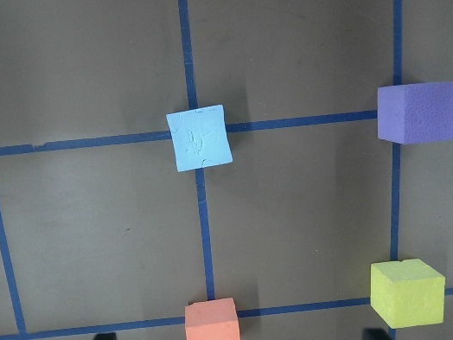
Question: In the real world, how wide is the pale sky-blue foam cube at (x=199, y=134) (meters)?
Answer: Probably around 0.05 meters.

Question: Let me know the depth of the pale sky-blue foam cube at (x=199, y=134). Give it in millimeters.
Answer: About 410 millimeters from the camera.

